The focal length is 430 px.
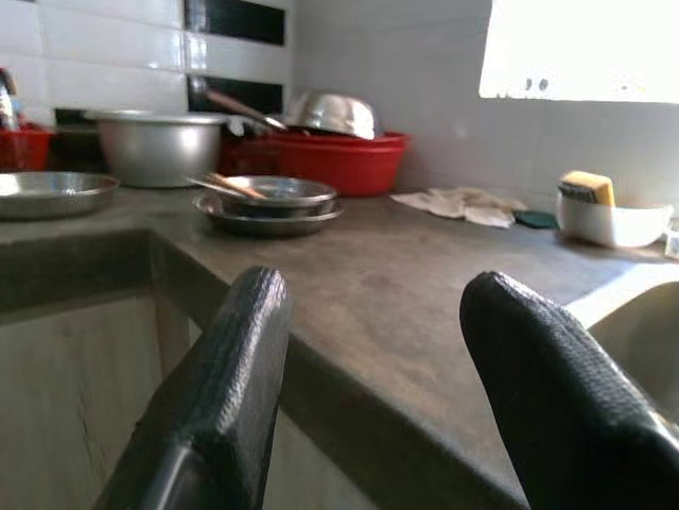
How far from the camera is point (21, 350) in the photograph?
466mm

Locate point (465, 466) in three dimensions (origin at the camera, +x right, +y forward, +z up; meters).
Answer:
(0.061, 0.206, -0.104)

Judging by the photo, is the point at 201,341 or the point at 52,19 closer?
the point at 201,341

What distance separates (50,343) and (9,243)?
0.414ft

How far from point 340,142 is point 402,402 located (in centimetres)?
57.2

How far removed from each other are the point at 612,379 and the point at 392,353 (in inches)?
9.46

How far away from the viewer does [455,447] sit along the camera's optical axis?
0.701ft

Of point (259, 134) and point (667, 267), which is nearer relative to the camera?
point (667, 267)

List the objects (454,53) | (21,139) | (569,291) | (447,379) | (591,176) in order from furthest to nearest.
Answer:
(454,53)
(21,139)
(591,176)
(569,291)
(447,379)

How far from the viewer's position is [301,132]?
78.0 cm

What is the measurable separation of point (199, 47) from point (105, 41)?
0.21 meters

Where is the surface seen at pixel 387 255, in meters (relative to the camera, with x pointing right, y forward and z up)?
(0.057, 0.496, -0.005)

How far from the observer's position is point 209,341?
69mm

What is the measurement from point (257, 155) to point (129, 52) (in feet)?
1.23

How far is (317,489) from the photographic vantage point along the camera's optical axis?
0.38 m

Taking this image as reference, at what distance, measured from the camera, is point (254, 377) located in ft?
0.22

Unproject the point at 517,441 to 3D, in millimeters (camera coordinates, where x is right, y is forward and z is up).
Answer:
(32, 76, -34)

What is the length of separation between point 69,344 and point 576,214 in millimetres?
672

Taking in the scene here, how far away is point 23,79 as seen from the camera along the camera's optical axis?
85.5cm

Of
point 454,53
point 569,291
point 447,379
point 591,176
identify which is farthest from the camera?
point 454,53

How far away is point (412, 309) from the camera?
0.36 meters

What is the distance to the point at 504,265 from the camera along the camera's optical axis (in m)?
0.51
